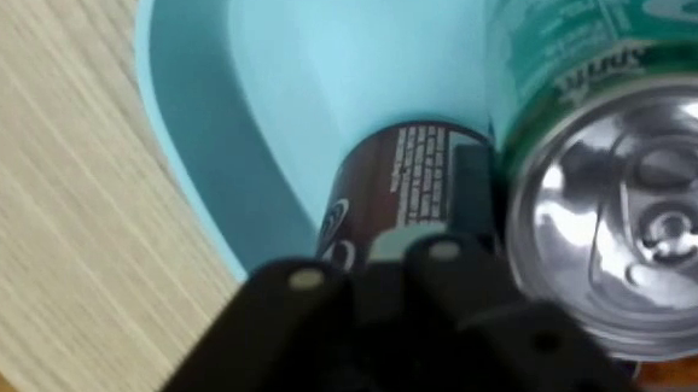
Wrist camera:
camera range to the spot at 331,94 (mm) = 253
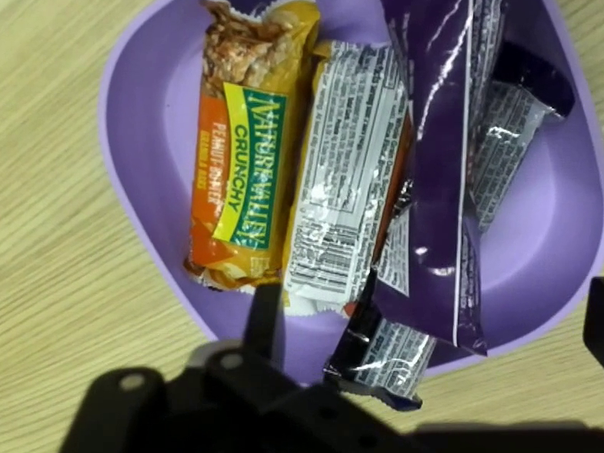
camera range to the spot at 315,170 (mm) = 218
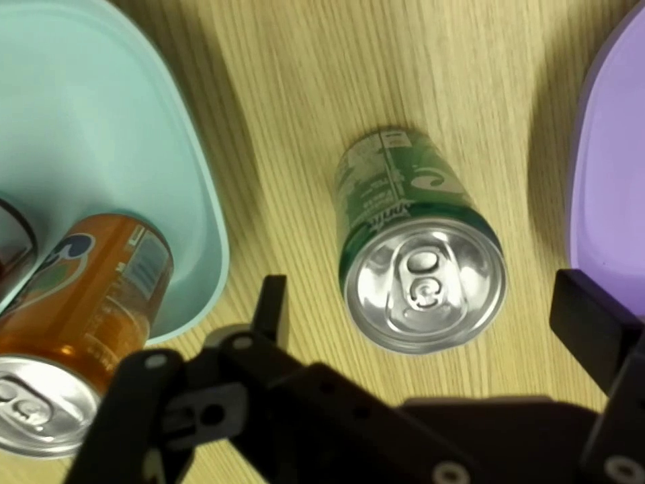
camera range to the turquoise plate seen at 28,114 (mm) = 232
